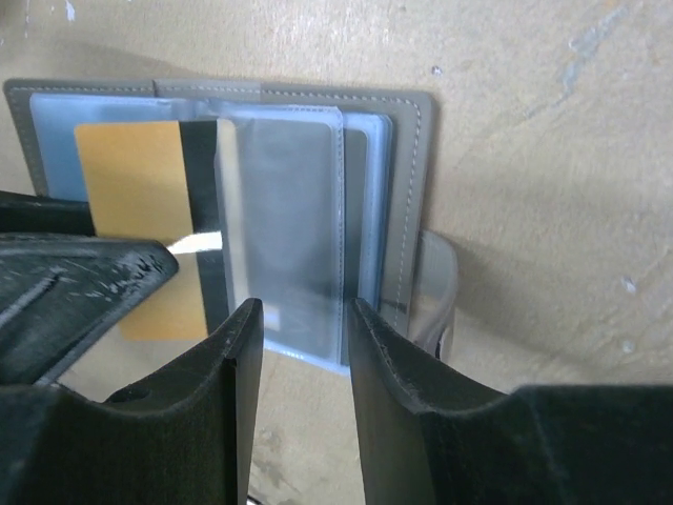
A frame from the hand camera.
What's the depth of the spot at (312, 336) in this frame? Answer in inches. approx. 6.8 inches
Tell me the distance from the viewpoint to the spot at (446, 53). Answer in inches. approx. 5.0 inches
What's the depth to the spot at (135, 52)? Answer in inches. approx. 6.8 inches
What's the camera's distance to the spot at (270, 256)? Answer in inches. approx. 6.5 inches
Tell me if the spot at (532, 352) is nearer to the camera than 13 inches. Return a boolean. true
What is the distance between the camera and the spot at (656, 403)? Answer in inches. approx. 1.4 inches
